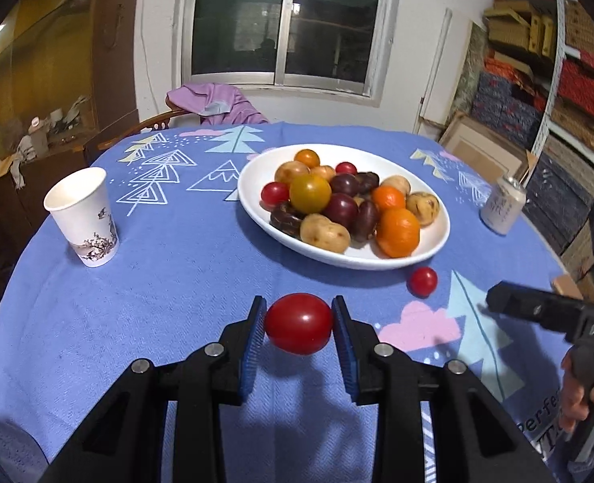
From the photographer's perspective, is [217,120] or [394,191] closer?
[394,191]

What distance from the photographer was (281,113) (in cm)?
123.5

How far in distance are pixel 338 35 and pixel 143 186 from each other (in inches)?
55.11

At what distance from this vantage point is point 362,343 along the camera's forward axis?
0.08 metres

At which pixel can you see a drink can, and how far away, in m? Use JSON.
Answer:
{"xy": [502, 211], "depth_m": 0.294}

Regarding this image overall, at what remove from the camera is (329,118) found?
1280mm

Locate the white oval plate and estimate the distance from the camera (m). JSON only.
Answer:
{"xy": [434, 242], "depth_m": 0.228}

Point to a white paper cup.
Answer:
(84, 216)

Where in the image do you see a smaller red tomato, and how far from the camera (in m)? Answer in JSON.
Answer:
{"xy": [422, 281], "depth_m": 0.203}

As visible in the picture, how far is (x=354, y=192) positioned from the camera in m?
0.27

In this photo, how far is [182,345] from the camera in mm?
157

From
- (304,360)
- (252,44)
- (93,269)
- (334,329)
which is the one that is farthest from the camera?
(252,44)

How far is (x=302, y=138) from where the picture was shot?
463mm

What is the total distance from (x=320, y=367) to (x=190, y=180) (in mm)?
295

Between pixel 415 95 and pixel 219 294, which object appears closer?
pixel 219 294

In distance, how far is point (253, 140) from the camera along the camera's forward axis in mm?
433

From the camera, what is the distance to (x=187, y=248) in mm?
229

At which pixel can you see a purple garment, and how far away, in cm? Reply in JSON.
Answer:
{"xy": [217, 104], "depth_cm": 87.8}

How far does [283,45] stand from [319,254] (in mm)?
1376

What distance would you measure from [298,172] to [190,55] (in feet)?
4.44

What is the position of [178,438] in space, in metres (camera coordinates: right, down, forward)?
(-0.029, 0.048, 0.041)

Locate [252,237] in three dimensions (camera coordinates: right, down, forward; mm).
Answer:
(-46, -4, 249)
